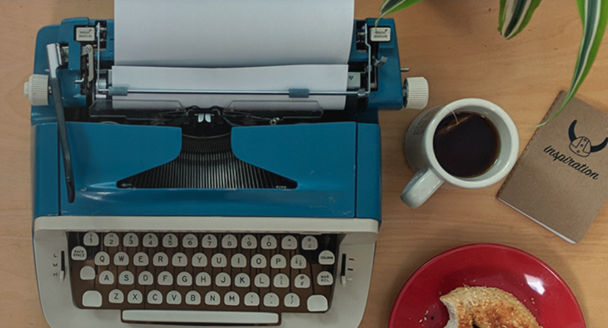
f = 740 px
<question>In three-dimensional space, how far apart are the space bar at pixel <199, 317> and the black typewriter lever at pixel <61, 114>?
[A] 23.0 centimeters [B] 10.9 centimeters</question>
<answer>A</answer>
<question>Could you estimate how far the black coffee at pixel <465, 145> is from the camera?
[A] 138.3 centimeters [B] 15.2 centimeters [C] 66.2 centimeters [D] 31.7 centimeters</question>
<answer>C</answer>
<question>Could you check which is nearer to the camera, the space bar at pixel <199, 317> or the black typewriter lever at pixel <61, 114>?
[A] the space bar [B] the black typewriter lever</question>
<answer>B</answer>
<question>What is the distance between the camera and the white ceramic mug at pixel <430, 162>?
[A] 63.1 centimeters [B] 114.4 centimeters</question>
<answer>A</answer>
<question>How far is the typewriter keyboard at pixel <203, 271> from where the picture was taken?
[A] 152.7 centimeters [B] 70.7 centimeters [C] 32.8 centimeters [D] 329.6 centimeters</question>
<answer>B</answer>
